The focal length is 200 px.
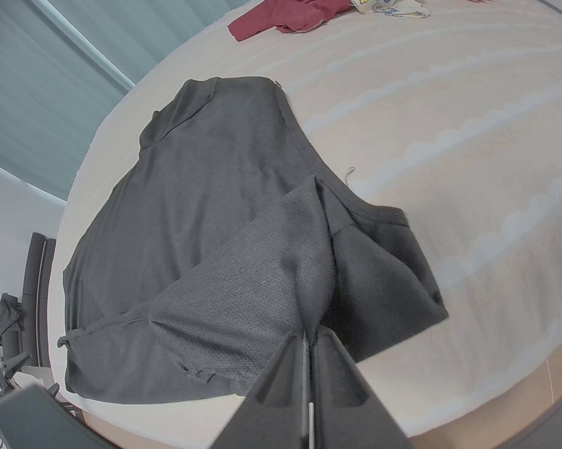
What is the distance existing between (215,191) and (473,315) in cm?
21.3

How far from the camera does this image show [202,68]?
1.208 ft

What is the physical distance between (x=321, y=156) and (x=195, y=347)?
0.179 metres

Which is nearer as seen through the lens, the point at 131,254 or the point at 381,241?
the point at 381,241

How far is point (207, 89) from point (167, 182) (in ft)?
0.539

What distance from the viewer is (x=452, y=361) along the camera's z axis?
7.1 cm

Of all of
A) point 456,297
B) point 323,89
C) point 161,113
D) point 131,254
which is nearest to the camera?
point 456,297

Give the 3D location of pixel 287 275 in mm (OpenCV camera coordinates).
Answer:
(3, 30, 115)

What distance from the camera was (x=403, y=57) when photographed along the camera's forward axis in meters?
0.151

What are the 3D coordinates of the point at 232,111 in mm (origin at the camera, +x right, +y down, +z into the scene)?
(-59, -130, 212)

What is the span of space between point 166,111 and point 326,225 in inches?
13.57

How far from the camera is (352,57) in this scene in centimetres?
18.0

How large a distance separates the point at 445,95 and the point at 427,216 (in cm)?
12.2

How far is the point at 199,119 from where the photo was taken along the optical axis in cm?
24.5

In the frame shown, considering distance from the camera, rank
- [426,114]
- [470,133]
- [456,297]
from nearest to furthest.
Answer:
[456,297] → [470,133] → [426,114]

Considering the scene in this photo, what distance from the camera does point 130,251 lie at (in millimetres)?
220

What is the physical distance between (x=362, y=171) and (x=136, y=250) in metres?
0.255

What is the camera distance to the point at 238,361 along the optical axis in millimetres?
119

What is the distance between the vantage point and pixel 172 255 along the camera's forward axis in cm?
17.8

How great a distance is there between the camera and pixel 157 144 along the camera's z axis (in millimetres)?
271

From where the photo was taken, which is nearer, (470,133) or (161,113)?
(470,133)

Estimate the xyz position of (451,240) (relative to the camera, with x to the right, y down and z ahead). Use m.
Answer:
(0.099, 0.010, 0.092)

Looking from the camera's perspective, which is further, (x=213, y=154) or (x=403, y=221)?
(x=213, y=154)
